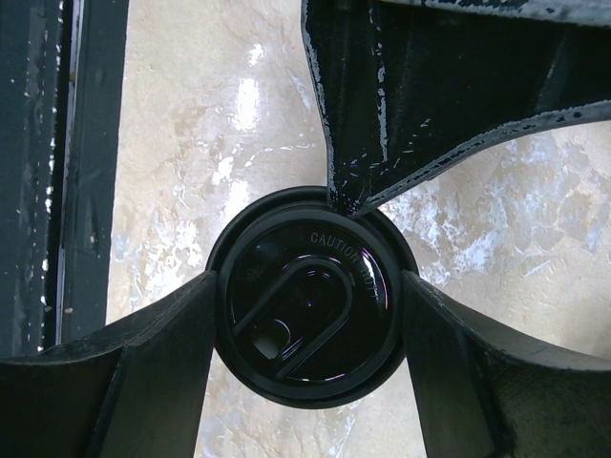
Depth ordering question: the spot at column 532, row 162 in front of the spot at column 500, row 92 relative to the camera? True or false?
False
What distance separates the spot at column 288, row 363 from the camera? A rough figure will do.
Roughly 138 mm
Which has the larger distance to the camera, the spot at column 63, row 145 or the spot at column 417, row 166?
The spot at column 63, row 145
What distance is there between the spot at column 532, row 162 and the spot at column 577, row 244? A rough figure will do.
Roughly 59 mm
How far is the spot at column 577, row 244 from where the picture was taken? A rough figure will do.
Roughly 234 mm
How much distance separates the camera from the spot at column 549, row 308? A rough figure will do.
Roughly 237 mm
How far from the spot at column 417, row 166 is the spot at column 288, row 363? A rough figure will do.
Roughly 83 mm
